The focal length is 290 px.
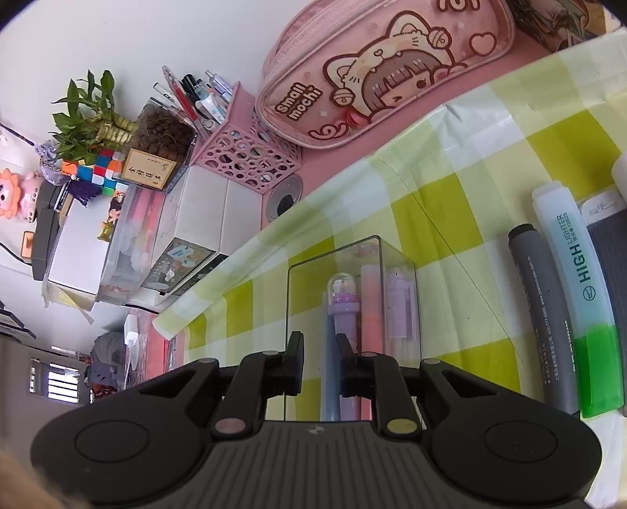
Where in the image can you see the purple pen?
(343, 305)

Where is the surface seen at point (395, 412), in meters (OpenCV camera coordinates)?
(0.019, 0.034, 0.062)

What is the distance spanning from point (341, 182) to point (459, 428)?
188mm

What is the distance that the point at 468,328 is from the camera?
0.143 meters

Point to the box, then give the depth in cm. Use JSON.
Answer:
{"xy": [352, 251], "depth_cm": 16.6}

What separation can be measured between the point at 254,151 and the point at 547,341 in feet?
0.960

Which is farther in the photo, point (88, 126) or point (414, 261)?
point (88, 126)

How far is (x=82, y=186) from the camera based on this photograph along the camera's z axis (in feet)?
0.895

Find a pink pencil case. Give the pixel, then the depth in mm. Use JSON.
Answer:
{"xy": [384, 67], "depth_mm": 170}

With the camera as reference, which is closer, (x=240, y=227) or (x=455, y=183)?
(x=455, y=183)

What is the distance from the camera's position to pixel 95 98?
0.204 meters

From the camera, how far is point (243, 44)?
0.216 meters

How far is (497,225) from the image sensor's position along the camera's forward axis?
0.144m

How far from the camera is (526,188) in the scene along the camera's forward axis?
5.24 inches

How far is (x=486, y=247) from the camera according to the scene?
14.6 centimetres

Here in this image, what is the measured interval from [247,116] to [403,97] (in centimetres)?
15.3

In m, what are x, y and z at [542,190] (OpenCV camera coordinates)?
(0.121, -0.044, 0.117)

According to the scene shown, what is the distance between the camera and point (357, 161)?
200mm

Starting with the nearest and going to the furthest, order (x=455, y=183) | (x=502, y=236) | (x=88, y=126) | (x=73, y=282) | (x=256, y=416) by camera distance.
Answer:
(x=256, y=416), (x=502, y=236), (x=455, y=183), (x=88, y=126), (x=73, y=282)

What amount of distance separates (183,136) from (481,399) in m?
0.344
